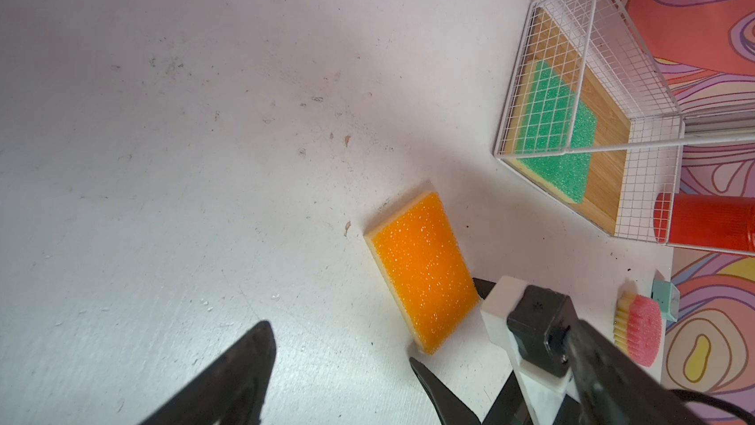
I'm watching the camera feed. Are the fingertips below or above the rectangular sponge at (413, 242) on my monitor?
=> Below.
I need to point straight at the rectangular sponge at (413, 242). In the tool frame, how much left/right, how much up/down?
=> 0.5 centimeters left, then 7.5 centimeters down.
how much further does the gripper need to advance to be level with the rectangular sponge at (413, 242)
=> 13.5 centimeters.
